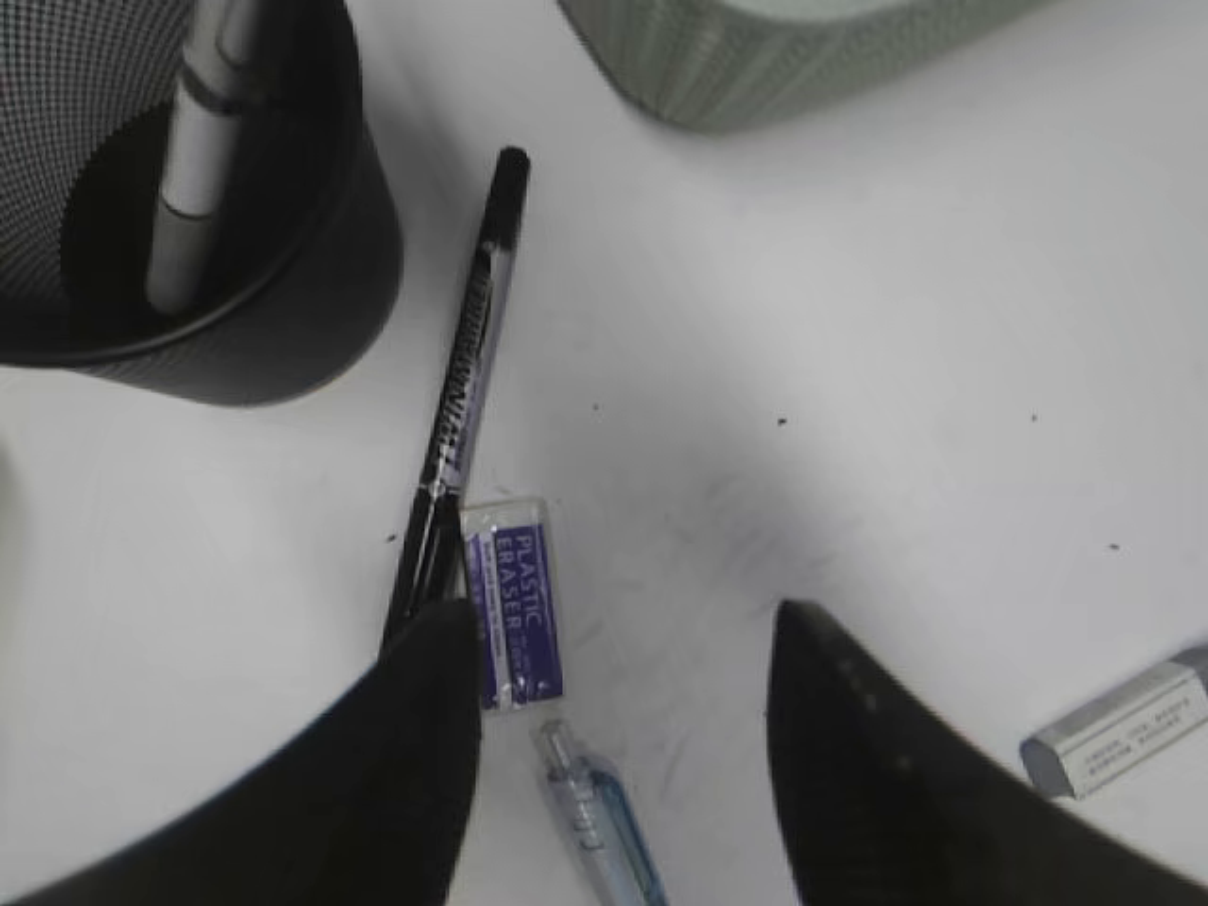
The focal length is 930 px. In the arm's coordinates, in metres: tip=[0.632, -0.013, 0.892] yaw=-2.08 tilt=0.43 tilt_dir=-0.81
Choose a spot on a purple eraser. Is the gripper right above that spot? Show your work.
Purple eraser: at (514, 601)
Going straight down, the gripper lands at: (558, 578)
Gap right in the picture ≈ -0.011 m
Gap up in the picture ≈ -0.005 m
Picture right, in the arm's axes = (cos(yaw), sin(yaw)) = (cos(-2.08), sin(-2.08)) = (-0.487, -0.873)
Picture up, in the arm's axes = (-sin(yaw), cos(yaw)) = (0.873, -0.487)
Move = gap right × picture right + gap up × picture up = -0.011 × (-0.487, -0.873) + (-0.005) × (0.873, -0.487) = (0.001, 0.012) m
New position = tip + move = (0.632, -0.013) + (0.001, 0.012) = (0.633, -0.001) m
Distance to move = √(0.001² + 0.012²) = 0.012 m
Lined up (within 0.02 m)? 0.012 < 0.02, so yes
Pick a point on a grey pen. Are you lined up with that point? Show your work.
Grey pen: at (191, 170)
Going straight down, the gripper lands at: (558, 578)
Gap right in the picture ≈ -0.070 m
Gap up in the picture ≈ 0.080 m
Picture right, in the arm's axes = (cos(yaw), sin(yaw)) = (cos(-2.08), sin(-2.08)) = (-0.487, -0.873)
Picture up, in the arm's axes = (-sin(yaw), cos(yaw)) = (0.873, -0.487)
Move = gap right × picture right + gap up × picture up = -0.070 × (-0.487, -0.873) + 0.080 × (0.873, -0.487) = (0.104, 0.022) m
New position = tip + move = (0.632, -0.013) + (0.104, 0.022) = (0.736, 0.009) m
Distance to move = √(0.104² + 0.022²) = 0.106 m
Lined up (within 0.02 m)? 0.106 ≥ 0.02, so no
